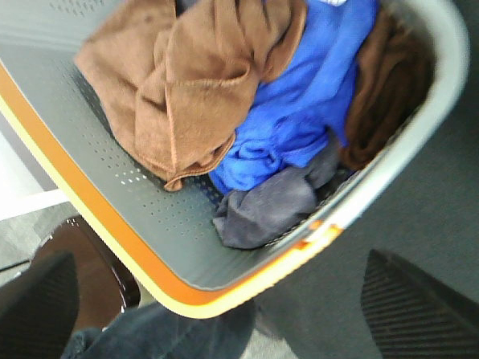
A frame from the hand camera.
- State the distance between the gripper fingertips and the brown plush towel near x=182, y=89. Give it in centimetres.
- about 21.6 centimeters
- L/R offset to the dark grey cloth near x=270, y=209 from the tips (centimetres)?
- right: 4.4 centimeters
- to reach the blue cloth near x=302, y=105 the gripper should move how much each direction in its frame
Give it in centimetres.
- right: 6.6 centimeters; up: 1.4 centimeters; forward: 20.3 centimeters
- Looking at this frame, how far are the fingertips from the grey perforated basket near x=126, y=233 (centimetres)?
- about 19.2 centimeters
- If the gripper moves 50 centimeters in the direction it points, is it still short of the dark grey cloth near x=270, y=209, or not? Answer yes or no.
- no
